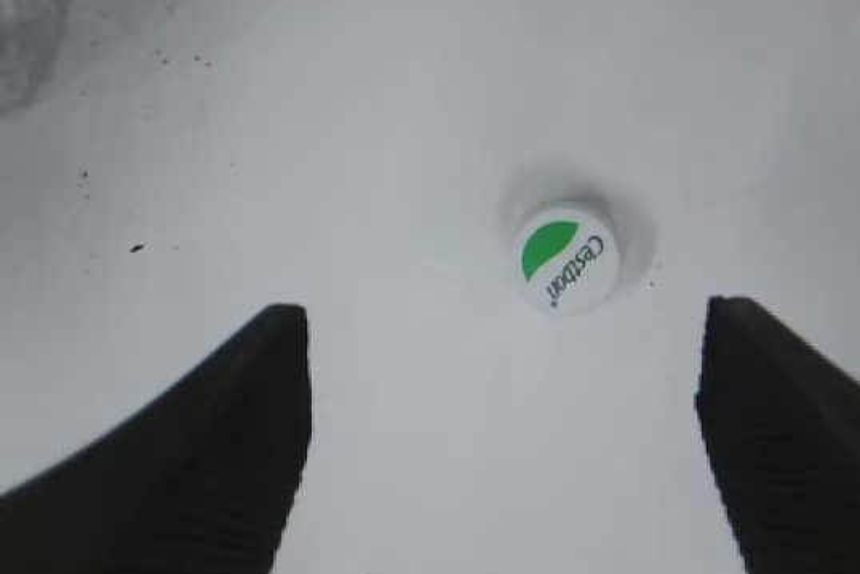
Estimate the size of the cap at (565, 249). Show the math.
Real size ~ 2.9 cm
Edges: (555, 205), (581, 311)
Apparent size = sqrt((581 - 555)**2 + (311 - 205)**2) = 109 px
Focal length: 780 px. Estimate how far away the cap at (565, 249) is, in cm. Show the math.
Distance = focal length * real size / apparent size = 780 * 2.9 / 109 = 20.8 cm
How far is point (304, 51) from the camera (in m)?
0.218
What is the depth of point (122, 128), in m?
0.229
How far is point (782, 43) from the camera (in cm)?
20.1
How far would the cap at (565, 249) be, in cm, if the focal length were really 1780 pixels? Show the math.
Distance = focal length * real size / apparent size = 1780 * 2.9 / 109 = 47.4 cm
